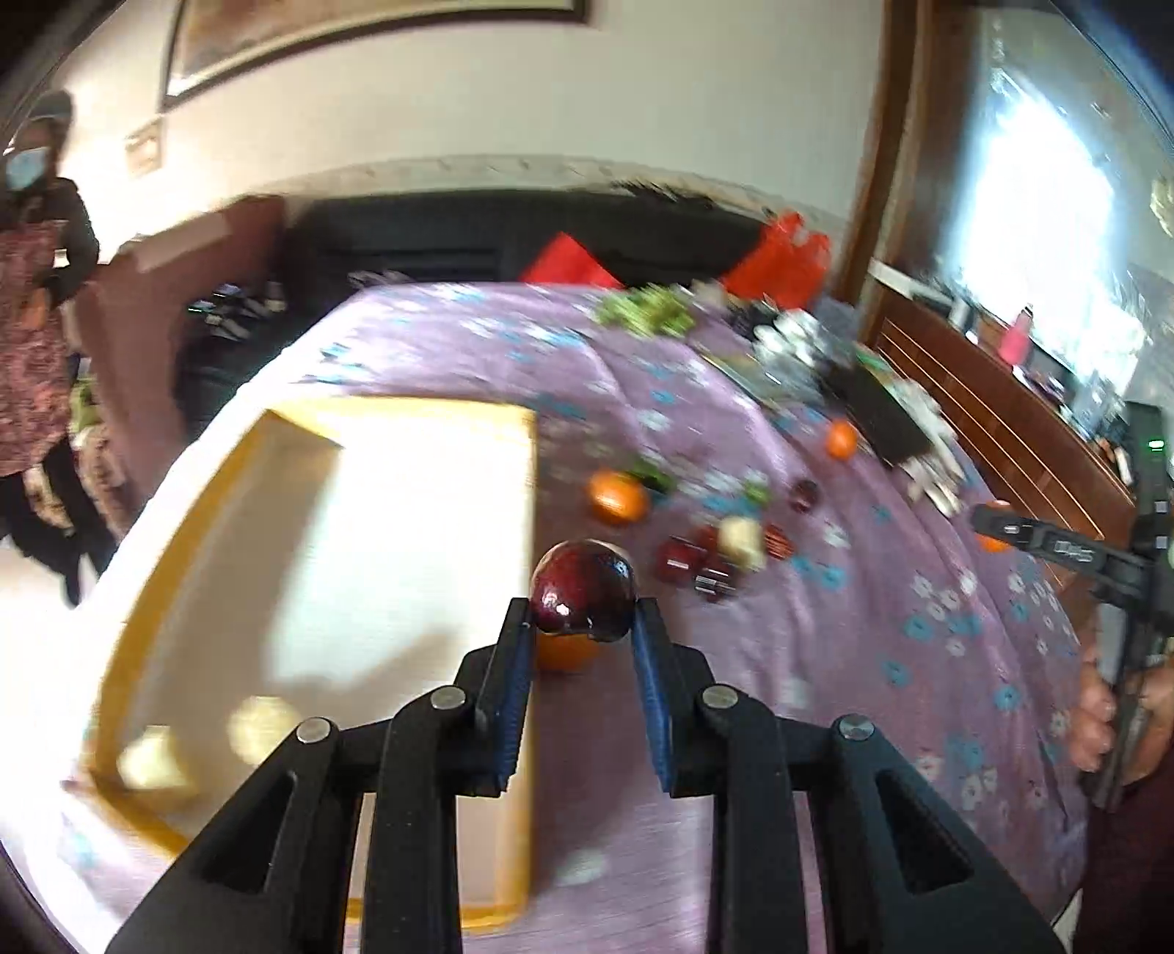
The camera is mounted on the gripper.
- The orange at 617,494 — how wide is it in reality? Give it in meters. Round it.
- 0.04m or so.
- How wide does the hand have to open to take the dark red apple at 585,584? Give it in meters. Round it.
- About 0.03m across.
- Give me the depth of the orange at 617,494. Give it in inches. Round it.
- Around 11in.
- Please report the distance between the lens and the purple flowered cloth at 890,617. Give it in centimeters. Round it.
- Roughly 26cm from the viewpoint.
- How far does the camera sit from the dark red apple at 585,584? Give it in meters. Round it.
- Approximately 0.11m.
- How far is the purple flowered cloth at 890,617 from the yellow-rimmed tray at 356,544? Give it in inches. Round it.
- Roughly 14in in a straight line.
